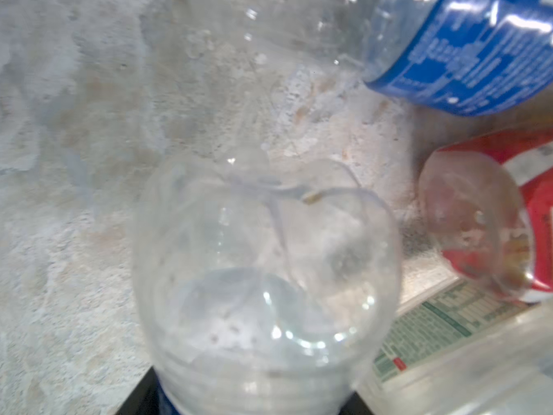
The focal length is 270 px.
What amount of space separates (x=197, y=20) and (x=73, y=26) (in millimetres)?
63

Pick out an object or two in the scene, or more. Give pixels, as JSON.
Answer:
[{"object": "clear blue-labelled bottle", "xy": [263, 283]}]

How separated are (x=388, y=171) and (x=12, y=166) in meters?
0.206

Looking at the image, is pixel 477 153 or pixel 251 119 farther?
pixel 251 119

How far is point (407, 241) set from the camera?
16.2cm

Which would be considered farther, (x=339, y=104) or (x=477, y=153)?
(x=339, y=104)

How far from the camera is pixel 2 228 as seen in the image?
141mm

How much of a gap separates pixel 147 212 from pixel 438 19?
0.140 m

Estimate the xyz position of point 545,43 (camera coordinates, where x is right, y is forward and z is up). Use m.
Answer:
(0.073, 0.089, 0.042)

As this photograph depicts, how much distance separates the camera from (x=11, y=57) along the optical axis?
0.413ft

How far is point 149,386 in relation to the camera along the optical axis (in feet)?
0.241

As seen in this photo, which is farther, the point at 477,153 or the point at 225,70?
the point at 225,70

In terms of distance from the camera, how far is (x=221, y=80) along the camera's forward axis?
13.8 centimetres

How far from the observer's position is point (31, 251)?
14.6 centimetres

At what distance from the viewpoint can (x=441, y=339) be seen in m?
0.125

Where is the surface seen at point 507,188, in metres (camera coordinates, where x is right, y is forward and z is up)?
(0.075, 0.103, 0.006)

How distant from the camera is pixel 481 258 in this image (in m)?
0.120

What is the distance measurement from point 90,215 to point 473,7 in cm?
17.9
